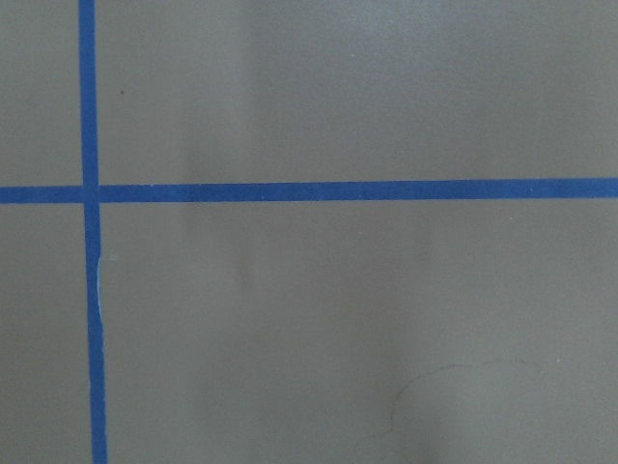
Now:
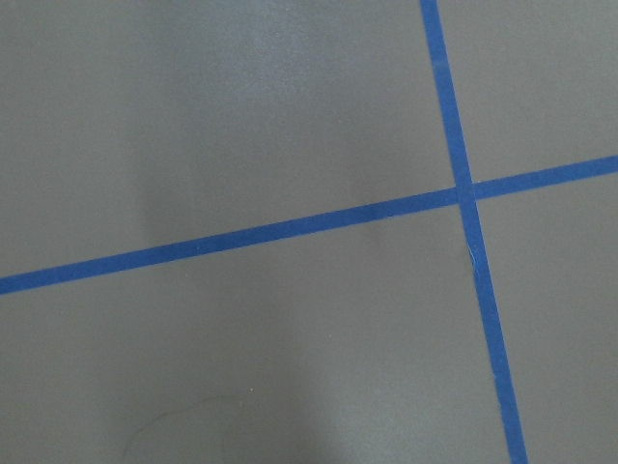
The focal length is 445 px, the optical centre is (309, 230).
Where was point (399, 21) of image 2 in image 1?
out of view
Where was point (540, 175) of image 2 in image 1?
out of view
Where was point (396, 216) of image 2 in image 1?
out of view
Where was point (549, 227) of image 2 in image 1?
out of view
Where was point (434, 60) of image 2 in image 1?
out of view
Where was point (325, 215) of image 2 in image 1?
out of view
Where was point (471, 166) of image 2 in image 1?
out of view
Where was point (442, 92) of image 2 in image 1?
out of view
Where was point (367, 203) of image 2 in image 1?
out of view
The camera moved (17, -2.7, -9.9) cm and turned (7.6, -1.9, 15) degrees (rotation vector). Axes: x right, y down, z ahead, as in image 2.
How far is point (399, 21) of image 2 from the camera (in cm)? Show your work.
Match in image 1: out of view, so can't triangulate
Depth ≈ 31.1 cm
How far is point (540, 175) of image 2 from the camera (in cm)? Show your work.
Match in image 1: out of view, so can't triangulate
Depth ≈ 29.9 cm
